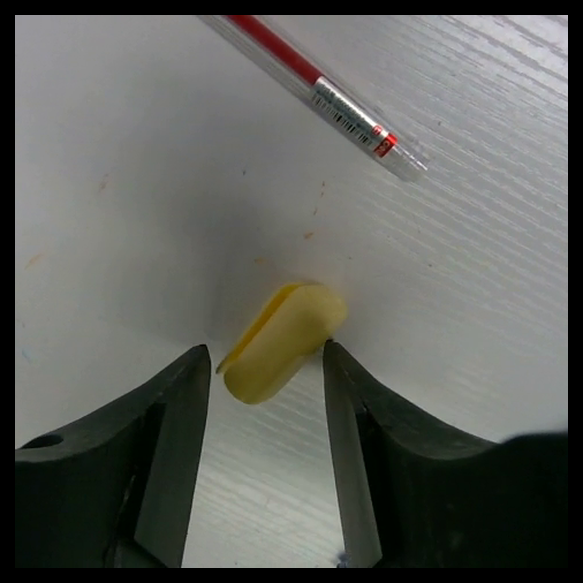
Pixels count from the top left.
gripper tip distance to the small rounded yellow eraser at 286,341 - 11 mm.
